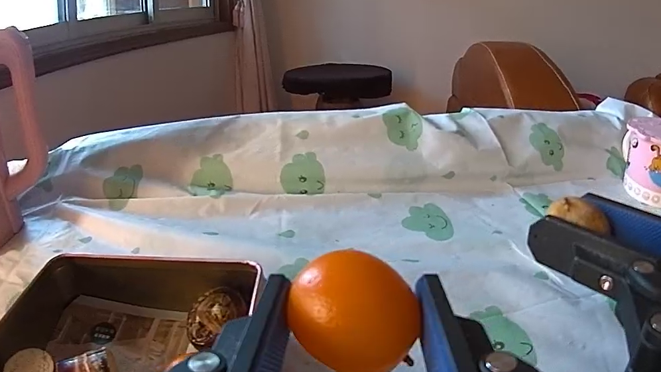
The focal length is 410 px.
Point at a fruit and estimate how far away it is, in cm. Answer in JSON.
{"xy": [351, 308], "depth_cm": 9.9}
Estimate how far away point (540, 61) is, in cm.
134.0
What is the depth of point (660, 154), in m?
0.345
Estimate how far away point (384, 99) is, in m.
2.496
